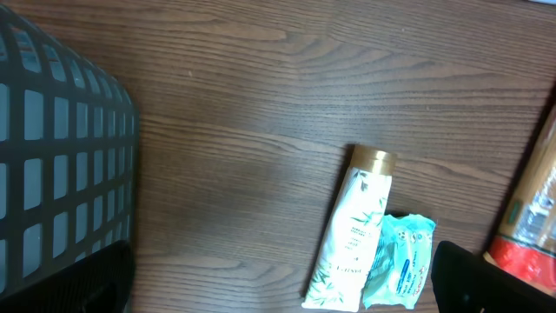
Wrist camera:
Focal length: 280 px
Which way is the packet at pixel 396,278 from the gripper, left or right? Right.
How much approach distance remains between the fingertips and the packet at pixel 396,278? Roughly is fine. Don't use digits. Sixteen centimetres.
Teleop check: in the wrist view, should I jog up or down to line up with the packet at pixel 396,278, and how far? Roughly is fine. Don't use digits. Down by twenty centimetres.
